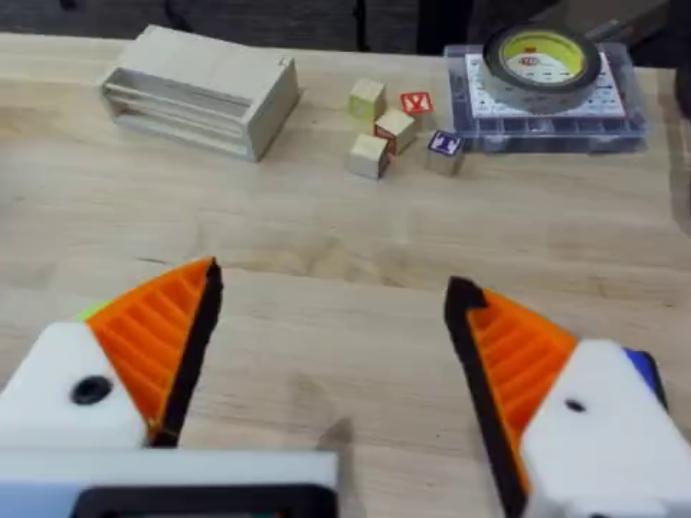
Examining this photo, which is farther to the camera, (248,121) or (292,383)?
(248,121)

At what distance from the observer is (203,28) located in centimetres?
208.7

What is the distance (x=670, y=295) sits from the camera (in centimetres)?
46.0

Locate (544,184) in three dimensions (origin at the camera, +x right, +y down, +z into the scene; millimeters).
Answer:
(195, -73, 524)

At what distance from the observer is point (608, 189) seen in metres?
0.52

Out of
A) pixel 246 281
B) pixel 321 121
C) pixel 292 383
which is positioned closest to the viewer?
pixel 292 383

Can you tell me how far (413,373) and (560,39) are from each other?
378mm

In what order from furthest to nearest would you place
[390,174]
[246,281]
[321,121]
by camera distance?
[321,121] > [390,174] > [246,281]

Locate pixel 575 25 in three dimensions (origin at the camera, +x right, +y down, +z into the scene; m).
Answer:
(0.790, -0.808, 1.832)

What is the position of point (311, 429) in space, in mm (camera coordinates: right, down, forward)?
(-27, 132, 410)

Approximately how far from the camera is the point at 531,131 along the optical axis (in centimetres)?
52.1

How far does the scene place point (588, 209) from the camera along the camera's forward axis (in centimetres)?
50.8

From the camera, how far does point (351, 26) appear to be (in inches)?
80.88

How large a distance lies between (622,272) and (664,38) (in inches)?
76.79

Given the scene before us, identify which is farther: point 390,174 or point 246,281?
point 390,174

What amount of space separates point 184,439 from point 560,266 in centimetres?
35.1

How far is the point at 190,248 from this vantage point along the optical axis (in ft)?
1.63

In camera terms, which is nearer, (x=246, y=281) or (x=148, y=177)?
(x=246, y=281)

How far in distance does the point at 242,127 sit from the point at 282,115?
75 mm

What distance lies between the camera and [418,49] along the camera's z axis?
1.65 m

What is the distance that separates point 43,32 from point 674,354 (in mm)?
2484

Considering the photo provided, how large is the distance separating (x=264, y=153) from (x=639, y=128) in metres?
0.37

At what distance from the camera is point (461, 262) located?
483 millimetres
